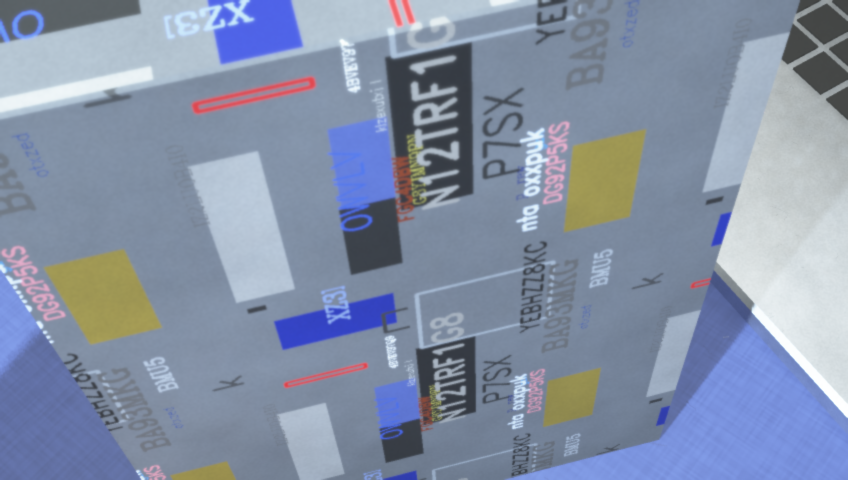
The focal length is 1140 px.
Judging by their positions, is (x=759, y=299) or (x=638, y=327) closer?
(x=638, y=327)

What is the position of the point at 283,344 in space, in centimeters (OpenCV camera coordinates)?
(-3.3, 2.5, 26.9)

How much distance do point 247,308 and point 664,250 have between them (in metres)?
0.101

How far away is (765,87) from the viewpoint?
0.764ft

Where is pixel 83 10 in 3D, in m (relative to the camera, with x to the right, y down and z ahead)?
(-0.059, -0.040, 0.199)

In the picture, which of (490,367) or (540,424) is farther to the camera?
(540,424)

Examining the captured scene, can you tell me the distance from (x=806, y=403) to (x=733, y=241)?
0.062 m

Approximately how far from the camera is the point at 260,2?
0.649 ft

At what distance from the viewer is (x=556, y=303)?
28.6cm

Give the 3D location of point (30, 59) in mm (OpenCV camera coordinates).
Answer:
(-66, -30, 193)

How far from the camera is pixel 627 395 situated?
346 millimetres

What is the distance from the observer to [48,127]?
19.1cm

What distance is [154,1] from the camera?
0.653 ft

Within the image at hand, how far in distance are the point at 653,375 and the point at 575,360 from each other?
0.113 ft

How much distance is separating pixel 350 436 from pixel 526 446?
2.60 inches

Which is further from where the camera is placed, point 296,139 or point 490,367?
point 490,367

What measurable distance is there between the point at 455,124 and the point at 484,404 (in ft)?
0.421

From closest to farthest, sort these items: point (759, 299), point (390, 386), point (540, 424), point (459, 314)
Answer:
point (459, 314)
point (390, 386)
point (540, 424)
point (759, 299)

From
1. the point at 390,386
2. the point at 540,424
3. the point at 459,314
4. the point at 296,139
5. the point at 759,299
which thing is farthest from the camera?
the point at 759,299

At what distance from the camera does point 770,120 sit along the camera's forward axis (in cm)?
44.1

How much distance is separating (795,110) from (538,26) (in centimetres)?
27.3

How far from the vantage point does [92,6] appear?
0.199 metres

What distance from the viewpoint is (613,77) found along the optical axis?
8.58 inches
